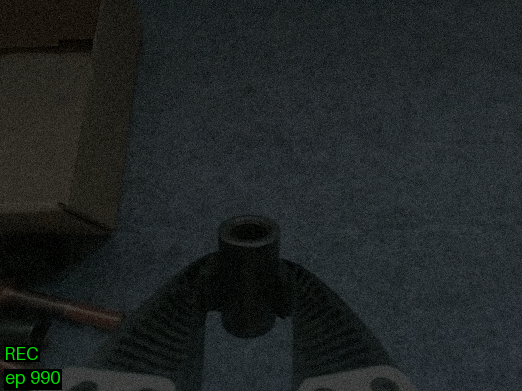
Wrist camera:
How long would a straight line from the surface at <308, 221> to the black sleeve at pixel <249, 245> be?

~10 centimetres

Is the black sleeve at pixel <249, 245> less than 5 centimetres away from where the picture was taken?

No

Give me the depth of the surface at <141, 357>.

~8 centimetres

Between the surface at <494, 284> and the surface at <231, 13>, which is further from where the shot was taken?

The surface at <231, 13>

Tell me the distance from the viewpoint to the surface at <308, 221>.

~21 centimetres

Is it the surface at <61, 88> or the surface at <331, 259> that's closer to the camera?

The surface at <331, 259>

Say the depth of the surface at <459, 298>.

~19 centimetres

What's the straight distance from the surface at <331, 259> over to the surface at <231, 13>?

~18 centimetres

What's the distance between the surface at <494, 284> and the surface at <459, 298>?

~2 centimetres

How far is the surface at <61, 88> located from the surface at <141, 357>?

~22 centimetres

